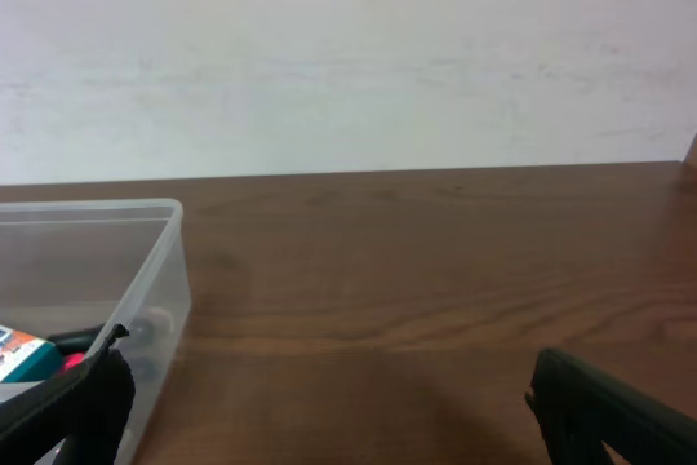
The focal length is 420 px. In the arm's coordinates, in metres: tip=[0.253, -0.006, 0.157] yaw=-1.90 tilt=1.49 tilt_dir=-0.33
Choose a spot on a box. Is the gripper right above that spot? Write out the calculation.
Box: at (57, 266)
Going straight down, the gripper lands: below the image
Offset right in the image ≈ -0.240 m
Offset up in the image ≈ 0.231 m
Image right, in the arm's axes = (cos(yaw), sin(yaw)) = (cos(-1.90), sin(-1.90)) = (-0.323, -0.946)
Image up, in the arm's axes = (-sin(yaw), cos(yaw)) = (0.946, -0.323)
Move = offset right × image right + offset up × image up = -0.240 × (-0.323, -0.946) + 0.231 × (0.946, -0.323) = (0.296, 0.152) m
New position = tip + move = (0.253, -0.006) + (0.296, 0.152) = (0.549, 0.146) m
Length of the move = √(0.296² + 0.152²) = 0.333 m
Lined up (within 0.02 m)? 0.333 ≥ 0.02, so no
